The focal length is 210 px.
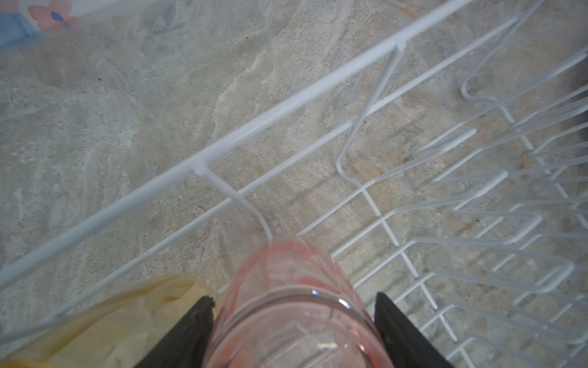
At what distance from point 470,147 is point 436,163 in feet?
0.12

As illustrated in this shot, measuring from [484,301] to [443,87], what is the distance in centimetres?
18.7

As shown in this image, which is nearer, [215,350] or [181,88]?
[215,350]

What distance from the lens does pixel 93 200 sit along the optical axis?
6.85 inches

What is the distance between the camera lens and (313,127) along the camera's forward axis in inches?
7.53

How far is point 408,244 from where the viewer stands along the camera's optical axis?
18.3 cm

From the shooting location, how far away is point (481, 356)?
17.5 centimetres

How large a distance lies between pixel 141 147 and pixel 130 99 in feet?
0.14

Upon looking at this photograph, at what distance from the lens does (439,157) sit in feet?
0.64

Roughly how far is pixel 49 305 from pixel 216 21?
268mm

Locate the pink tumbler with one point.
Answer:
(295, 321)

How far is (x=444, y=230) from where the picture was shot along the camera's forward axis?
0.19 m

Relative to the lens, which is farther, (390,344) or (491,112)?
(491,112)

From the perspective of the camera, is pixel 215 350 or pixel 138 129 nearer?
pixel 215 350

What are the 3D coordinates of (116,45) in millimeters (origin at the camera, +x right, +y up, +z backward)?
(-160, 124, -192)

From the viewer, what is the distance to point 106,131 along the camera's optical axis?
0.18 meters

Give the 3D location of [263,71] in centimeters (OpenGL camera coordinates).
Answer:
(-2.4, 10.4, -19.6)

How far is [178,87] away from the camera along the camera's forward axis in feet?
0.62
